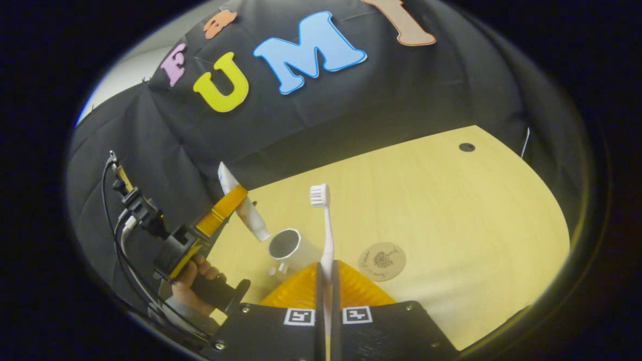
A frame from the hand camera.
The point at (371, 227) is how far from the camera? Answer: The point at (371, 227) sits about 0.347 m away.
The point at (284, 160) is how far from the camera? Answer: The point at (284, 160) sits about 0.797 m away.
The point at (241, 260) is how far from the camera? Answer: The point at (241, 260) sits about 0.420 m away.
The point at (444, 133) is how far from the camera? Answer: The point at (444, 133) sits about 0.543 m away.
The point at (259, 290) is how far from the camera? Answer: The point at (259, 290) sits about 0.306 m away.
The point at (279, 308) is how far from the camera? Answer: The point at (279, 308) sits about 0.063 m away.
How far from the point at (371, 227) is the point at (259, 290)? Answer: Around 0.303 m, point to point.
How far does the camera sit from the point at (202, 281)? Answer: Approximately 0.157 m.
